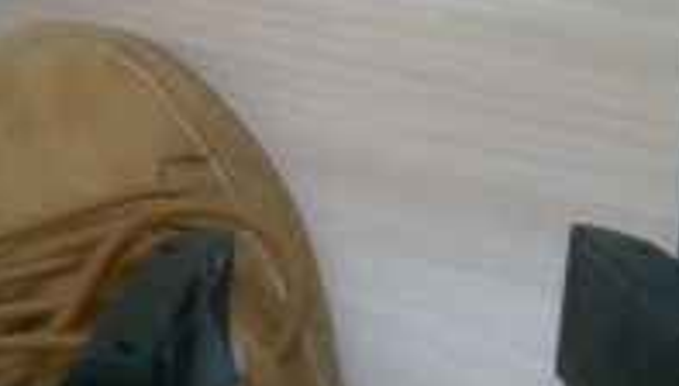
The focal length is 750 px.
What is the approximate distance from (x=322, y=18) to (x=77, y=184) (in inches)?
5.37

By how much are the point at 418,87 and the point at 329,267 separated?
0.077 m

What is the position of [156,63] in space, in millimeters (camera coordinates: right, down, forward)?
(-55, -39, 229)

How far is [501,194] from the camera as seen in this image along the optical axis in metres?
0.266

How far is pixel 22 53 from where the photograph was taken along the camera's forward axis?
225 mm

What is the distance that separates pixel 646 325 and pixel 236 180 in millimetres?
144

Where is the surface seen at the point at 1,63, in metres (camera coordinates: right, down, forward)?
(-0.101, -0.038, 0.224)

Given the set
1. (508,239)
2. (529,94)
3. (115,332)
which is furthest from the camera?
(529,94)

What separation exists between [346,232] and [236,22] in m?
0.101

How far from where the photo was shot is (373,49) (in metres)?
0.294

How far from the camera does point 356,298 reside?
0.838 feet

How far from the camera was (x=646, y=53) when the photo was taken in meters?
0.285

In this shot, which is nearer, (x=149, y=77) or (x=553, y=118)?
(x=149, y=77)

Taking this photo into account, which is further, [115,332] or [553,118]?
[553,118]

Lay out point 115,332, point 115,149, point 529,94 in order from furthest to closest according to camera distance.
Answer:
1. point 529,94
2. point 115,149
3. point 115,332

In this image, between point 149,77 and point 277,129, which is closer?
point 149,77

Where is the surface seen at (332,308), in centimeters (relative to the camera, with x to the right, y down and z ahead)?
(-0.2, 4.0, 25.5)

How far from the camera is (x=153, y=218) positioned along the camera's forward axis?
0.593ft

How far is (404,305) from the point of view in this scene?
253 mm

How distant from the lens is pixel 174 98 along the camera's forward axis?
218 mm

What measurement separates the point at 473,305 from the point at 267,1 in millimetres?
147

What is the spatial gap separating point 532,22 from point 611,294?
8.84 inches

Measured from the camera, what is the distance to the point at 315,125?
28.2cm
